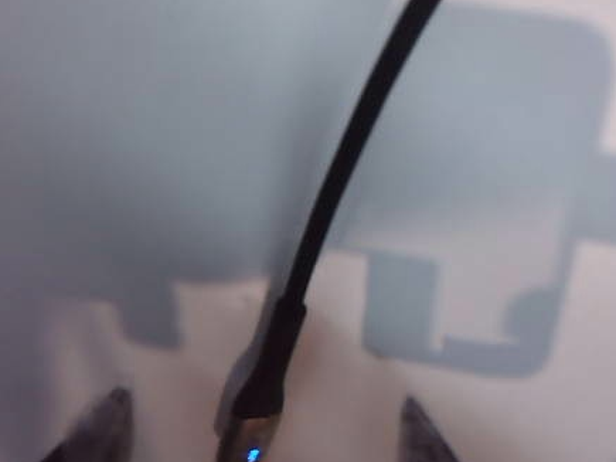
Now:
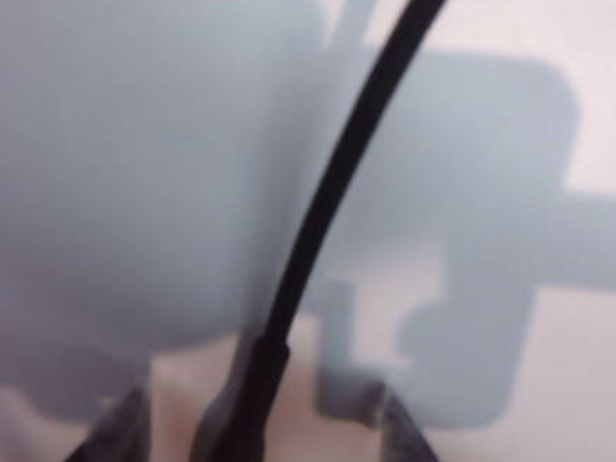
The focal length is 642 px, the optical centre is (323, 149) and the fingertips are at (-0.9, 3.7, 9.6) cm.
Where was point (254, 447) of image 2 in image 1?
[275, 392]
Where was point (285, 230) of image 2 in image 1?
[311, 193]
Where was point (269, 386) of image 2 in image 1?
[289, 338]
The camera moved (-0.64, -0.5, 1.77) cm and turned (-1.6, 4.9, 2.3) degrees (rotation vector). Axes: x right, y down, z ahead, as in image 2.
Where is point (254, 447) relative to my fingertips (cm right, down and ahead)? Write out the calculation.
Same point in image 1: (275, 392)
Lens distortion: small
Without the rotation = (275, 392) rotated by (1.6, -4.9, -2.3) degrees = (230, 377)
Parallax in y = 377 − 447 = -70 px
Pixels from centre = 377 − 149 = 228 px
Depth = (focal length × move down − pixels from centre × move ahead) / parallax = (642 × (-0.5) − 228 × 1.77) / (-70) = (-321 − 403.56) / (-70) = -724.56 / (-70) = 10.4 cm
Right of the camera = (x − centre x) × depth / focal length = (254 − 323) × 10.4 / 642 = -1.1 cm
Down from the camera = (y − centre y) × depth / focal length = (447 − 149) × 10.4 / 642 = 4.8 cm
Offset = (right, down, depth) − fingertips = (-1.1, 4.8, 10.4) − (-0.9, 3.7, 9.6) = (-0.2, 1.1, 0.8) cm
If I closed now, would that point be between the fingertips? maybe
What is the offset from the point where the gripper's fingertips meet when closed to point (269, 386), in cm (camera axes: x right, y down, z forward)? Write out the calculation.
Same point in image 1: (289, 338)
Lens distortion: small
Without the rotation = (289, 338) rotated by (1.6, -4.9, -2.3) degrees = (241, 322)
Parallax in y = 322 − 386 = -64 px
Pixels from centre = 322 − 149 = 173 px
Depth = (focal length × move down − pixels from centre × move ahead) / parallax = (642 × (-0.5) − 173 × 1.77) / (-64) = (-321 − 306.21) / (-64) = -627.21 / (-64) = 9.8 cm
Right of the camera = (x − centre x) × depth / focal length = (269 − 323) × 9.8 / 642 = -0.8 cm
Down from the camera = (y − centre y) × depth / focal length = (386 − 149) × 9.8 / 642 = 3.6 cm
Offset = (right, down, depth) − fingertips = (-0.8, 3.6, 9.8) − (-0.9, 3.7, 9.6) = (0.1, -0.1, 0.2) cm
If I closed now, would that point be between the fingertips? yes
